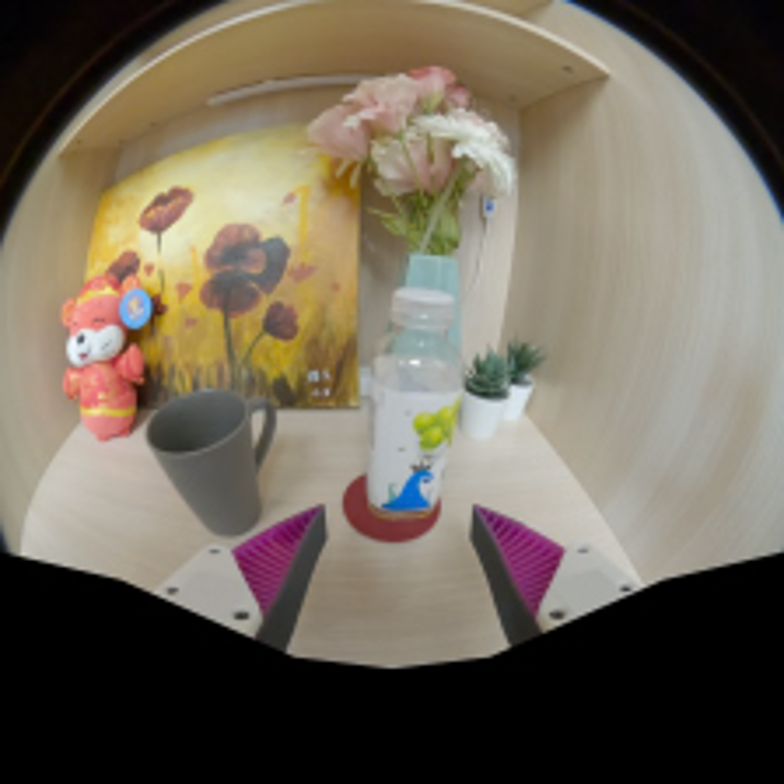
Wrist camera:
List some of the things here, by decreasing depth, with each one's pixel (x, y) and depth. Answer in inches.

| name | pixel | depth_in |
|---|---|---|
| small potted succulent | [523, 358] | 14.5 |
| small potted succulent | [488, 383] | 13.3 |
| yellow flower painting | [246, 246] | 12.5 |
| light blue vase | [428, 271] | 11.4 |
| red round coaster | [362, 516] | 9.9 |
| gray mug | [201, 439] | 9.1 |
| clear plastic bottle | [414, 369] | 7.3 |

